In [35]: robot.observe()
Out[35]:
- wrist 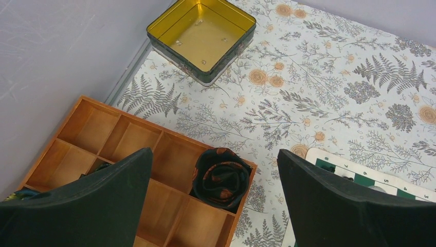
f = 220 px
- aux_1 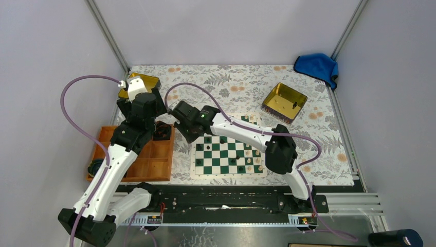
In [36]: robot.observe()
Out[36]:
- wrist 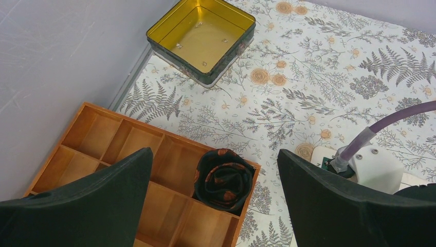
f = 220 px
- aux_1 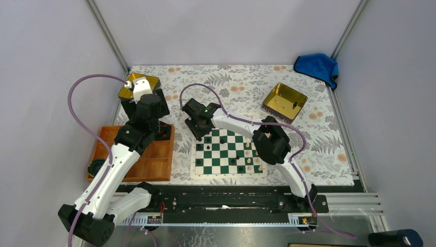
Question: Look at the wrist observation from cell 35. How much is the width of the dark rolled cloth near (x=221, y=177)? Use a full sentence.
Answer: A grasp on the dark rolled cloth near (x=221, y=177) requires a jaw opening of about 8.9 centimeters.

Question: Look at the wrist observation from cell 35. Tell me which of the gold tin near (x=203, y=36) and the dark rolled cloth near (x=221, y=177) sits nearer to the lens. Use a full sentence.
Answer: In the depth comparison of the gold tin near (x=203, y=36) and the dark rolled cloth near (x=221, y=177), the closer one is the dark rolled cloth.

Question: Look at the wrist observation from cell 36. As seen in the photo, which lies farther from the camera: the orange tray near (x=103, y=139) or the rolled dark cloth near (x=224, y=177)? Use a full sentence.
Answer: Between the rolled dark cloth near (x=224, y=177) and the orange tray near (x=103, y=139), the one that lies farther from the camera is the orange tray.

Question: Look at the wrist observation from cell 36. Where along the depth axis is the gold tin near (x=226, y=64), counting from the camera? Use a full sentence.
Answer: From the lens, the gold tin near (x=226, y=64) is about 45.9 centimeters away.

